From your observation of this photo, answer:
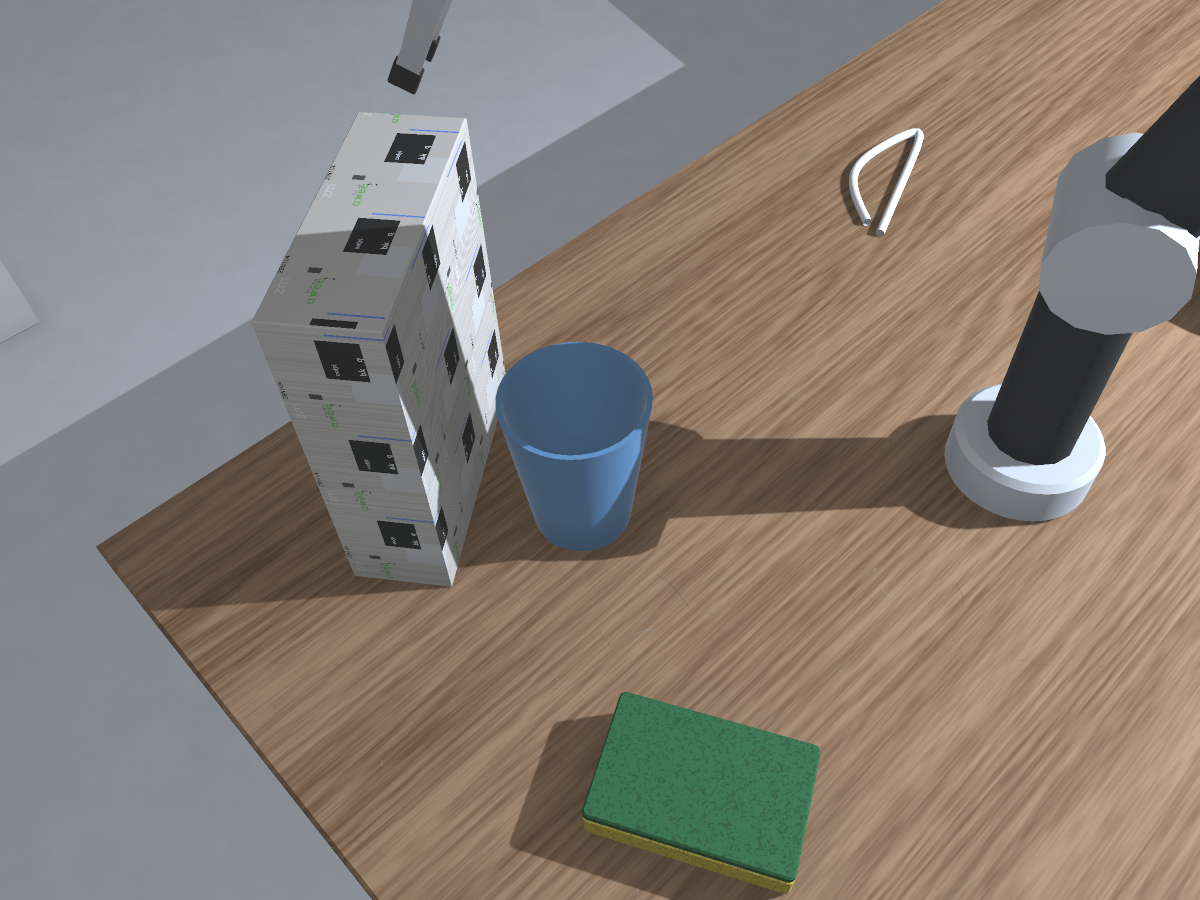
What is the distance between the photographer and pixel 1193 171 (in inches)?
17.39

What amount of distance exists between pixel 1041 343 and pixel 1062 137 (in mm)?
403

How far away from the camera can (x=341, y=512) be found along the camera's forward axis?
559 millimetres

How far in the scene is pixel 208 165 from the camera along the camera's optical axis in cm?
216.5

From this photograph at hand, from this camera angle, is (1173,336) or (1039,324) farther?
(1173,336)

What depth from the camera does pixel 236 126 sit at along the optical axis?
7.386 feet

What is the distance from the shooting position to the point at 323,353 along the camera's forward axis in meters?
0.459

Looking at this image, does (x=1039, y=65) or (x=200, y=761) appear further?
(x=200, y=761)

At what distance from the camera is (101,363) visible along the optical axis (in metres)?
1.810

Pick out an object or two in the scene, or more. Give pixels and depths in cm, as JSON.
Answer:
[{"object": "sponge", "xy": [703, 791], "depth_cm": 50.0}]

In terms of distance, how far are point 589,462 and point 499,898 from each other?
216 millimetres

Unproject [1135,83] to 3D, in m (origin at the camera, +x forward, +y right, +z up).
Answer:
(0.903, 0.468, 0.320)

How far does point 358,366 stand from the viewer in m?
0.462

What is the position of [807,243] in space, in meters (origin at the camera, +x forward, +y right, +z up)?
(0.785, 0.157, 0.157)

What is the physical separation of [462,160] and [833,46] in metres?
2.079

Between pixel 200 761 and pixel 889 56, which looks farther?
pixel 200 761

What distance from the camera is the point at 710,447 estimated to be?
0.664m

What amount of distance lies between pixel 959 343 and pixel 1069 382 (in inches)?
6.69
